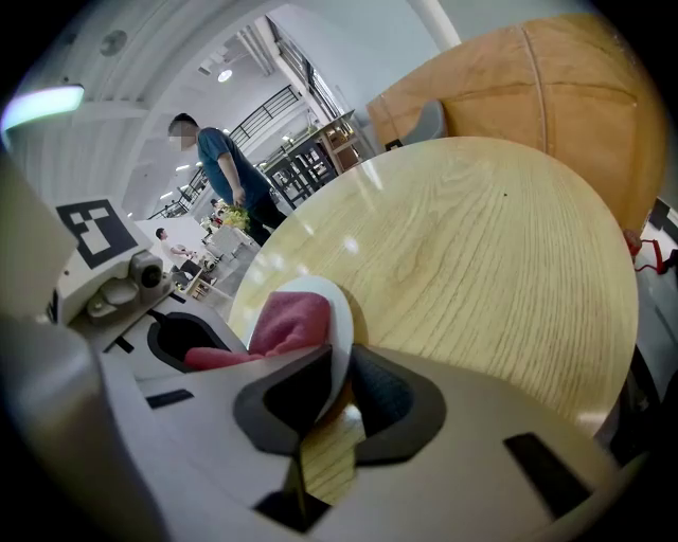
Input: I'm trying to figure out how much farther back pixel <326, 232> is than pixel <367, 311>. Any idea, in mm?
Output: 127 millimetres
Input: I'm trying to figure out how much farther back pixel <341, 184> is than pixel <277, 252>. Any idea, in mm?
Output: 64 millimetres
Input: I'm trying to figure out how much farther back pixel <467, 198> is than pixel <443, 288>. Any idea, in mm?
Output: 35 millimetres
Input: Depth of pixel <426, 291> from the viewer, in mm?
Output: 108 millimetres
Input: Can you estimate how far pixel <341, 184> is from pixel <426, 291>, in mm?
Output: 361 millimetres
